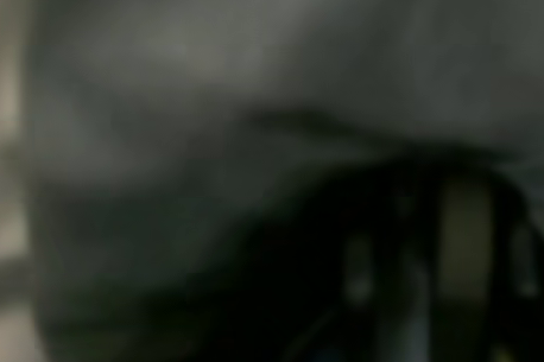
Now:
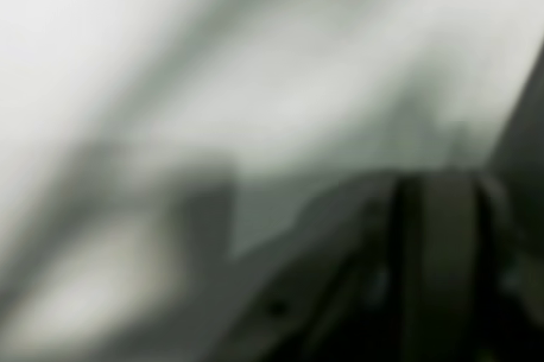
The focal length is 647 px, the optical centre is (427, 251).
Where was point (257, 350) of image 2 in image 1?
on the gripper
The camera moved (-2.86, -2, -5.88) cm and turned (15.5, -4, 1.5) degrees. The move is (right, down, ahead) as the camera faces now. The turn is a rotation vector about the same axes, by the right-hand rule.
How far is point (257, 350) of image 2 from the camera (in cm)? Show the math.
In image 1: it moves with the camera, so can't triangulate
Depth by eye ≈ 7.7 cm
